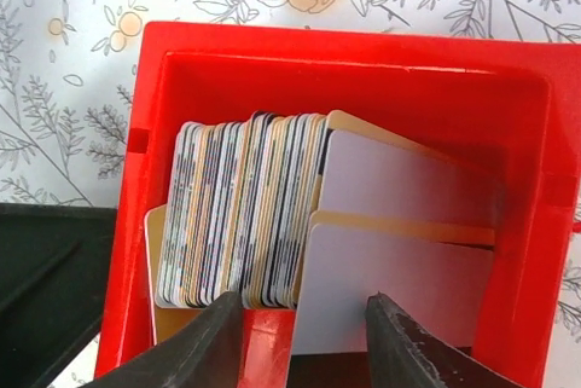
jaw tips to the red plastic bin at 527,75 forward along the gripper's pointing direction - 32 millimeters
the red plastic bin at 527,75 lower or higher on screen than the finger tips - Higher
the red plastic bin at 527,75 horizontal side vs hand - Right
